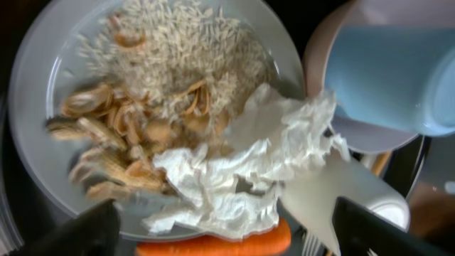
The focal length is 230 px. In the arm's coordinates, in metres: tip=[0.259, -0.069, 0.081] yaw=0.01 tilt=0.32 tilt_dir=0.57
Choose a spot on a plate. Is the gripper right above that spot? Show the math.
Plate: pixel (43, 107)
Going straight down, the gripper lands at: (202, 155)
Gap right in the picture ≈ -0.094 m
Gap up in the picture ≈ 0.031 m
Picture right, in the arm's axes = (cos(yaw), sin(yaw)) = (cos(0.01), sin(0.01)) = (1.000, 0.010)
Picture up, in the arm's axes = (-sin(yaw), cos(yaw)) = (-0.010, 1.000)
Move = gap right × picture right + gap up × picture up = -0.094 × (1.000, 0.010) + 0.031 × (-0.010, 1.000) = (-0.094, 0.030) m
Target = tip + move = (0.259, -0.069) + (-0.094, 0.030) = (0.165, -0.039) m
Length of the move = √((-0.094)² + 0.030²) = 0.099 m
Lined up (within 0.02 m)? 0.099 ≥ 0.02, so no
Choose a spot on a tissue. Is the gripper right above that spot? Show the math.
Tissue: pixel (242, 171)
Going straight down, the gripper lands at: (202, 155)
Gap right in the picture ≈ 0.024 m
Gap up in the picture ≈ -0.009 m
Picture right, in the arm's axes = (cos(yaw), sin(yaw)) = (cos(0.01), sin(0.01)) = (1.000, 0.010)
Picture up, in the arm's axes = (-sin(yaw), cos(yaw)) = (-0.010, 1.000)
Move = gap right × picture right + gap up × picture up = 0.024 × (1.000, 0.010) + (-0.009) × (-0.010, 1.000) = (0.024, -0.009) m
Target = tip + move = (0.259, -0.069) + (0.024, -0.009) = (0.283, -0.078) m
Length of the move = √(0.024² + (-0.009)²) = 0.026 m
Lined up (within 0.02 m)? 0.026 ≥ 0.02, so no
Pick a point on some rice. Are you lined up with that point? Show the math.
Rice: pixel (178, 65)
Going straight down, the gripper lands at: (202, 155)
Gap right in the picture ≈ -0.010 m
Gap up in the picture ≈ 0.055 m
Picture right, in the arm's axes = (cos(yaw), sin(yaw)) = (cos(0.01), sin(0.01)) = (1.000, 0.010)
Picture up, in the arm's axes = (-sin(yaw), cos(yaw)) = (-0.010, 1.000)
Move = gap right × picture right + gap up × picture up = -0.010 × (1.000, 0.010) + 0.055 × (-0.010, 1.000) = (-0.011, 0.055) m
Target = tip + move = (0.259, -0.069) + (-0.011, 0.055) = (0.248, -0.014) m
Length of the move = √((-0.011)² + 0.055²) = 0.056 m
Lined up (within 0.02 m)? 0.056 ≥ 0.02, so no
